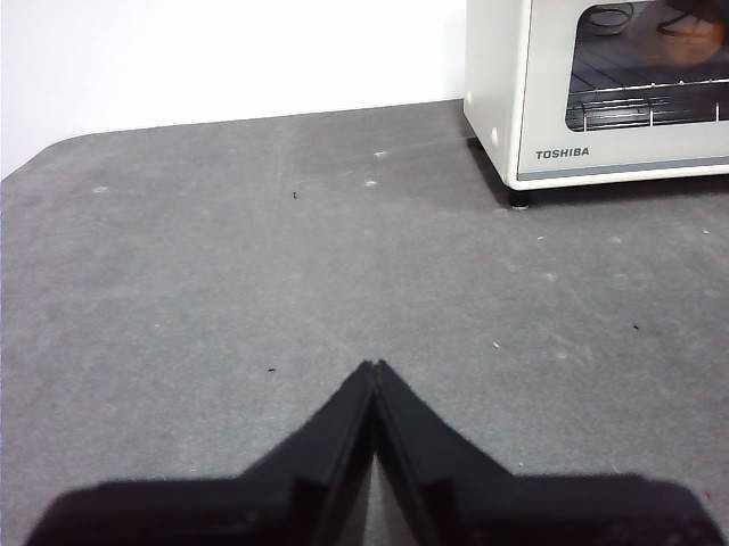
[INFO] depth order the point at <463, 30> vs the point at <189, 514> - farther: the point at <463, 30>
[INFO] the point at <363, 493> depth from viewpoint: 10.4 cm
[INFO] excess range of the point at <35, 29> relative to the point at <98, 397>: 35.5 cm
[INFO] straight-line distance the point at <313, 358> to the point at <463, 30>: 55.5 cm
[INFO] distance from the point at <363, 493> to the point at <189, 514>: 5.8 cm
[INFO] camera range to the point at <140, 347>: 32.9 cm
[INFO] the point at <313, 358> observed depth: 30.8 cm
